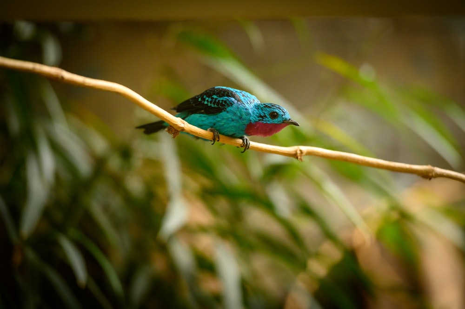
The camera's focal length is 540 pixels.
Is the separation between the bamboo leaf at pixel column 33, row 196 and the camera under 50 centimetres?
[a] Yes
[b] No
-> [b]
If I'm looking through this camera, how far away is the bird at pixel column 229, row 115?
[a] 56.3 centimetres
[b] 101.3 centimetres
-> [a]
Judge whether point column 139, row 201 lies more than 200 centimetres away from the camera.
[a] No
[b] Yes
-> [a]
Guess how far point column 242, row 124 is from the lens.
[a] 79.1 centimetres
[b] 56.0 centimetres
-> [b]
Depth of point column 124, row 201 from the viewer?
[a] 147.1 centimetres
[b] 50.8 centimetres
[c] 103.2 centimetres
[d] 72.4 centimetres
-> [c]
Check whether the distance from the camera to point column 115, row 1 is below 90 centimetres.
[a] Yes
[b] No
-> [a]
